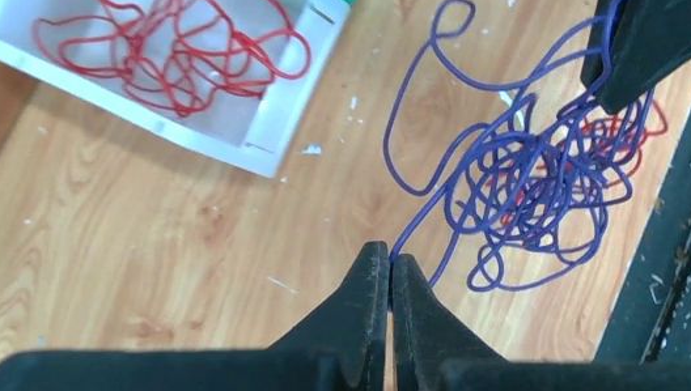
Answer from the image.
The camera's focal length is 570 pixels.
What distance separates the spot at <291, 39> from the camera?
=> 34.4 centimetres.
Could you estimate how far the spot at <172, 102> is from the camera?
=> 36.1 centimetres.
From where this photo was taken, how far away is the spot at <330, 306>?
=> 10.1 centimetres.
